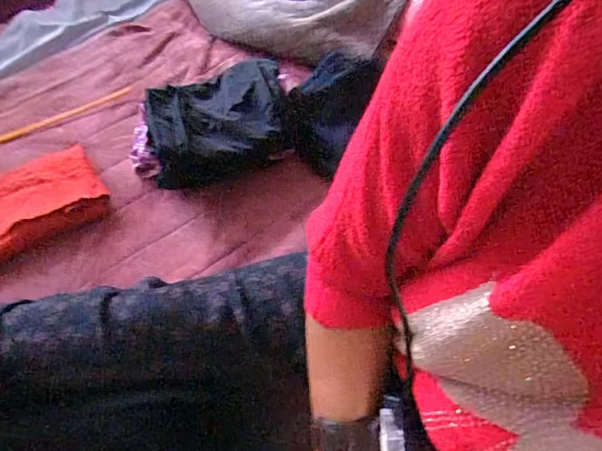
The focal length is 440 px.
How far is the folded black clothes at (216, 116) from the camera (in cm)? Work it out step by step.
Endpoints: (146, 146), (288, 103)
Actual size ~ 26.7 cm
Size in pixels = sqrt((288 - 146)**2 + (146 - 103)**2) = 148 px
Depth = focal length * actual size / size in pixels = 440 * 26.7 / 148 = 79.4 cm
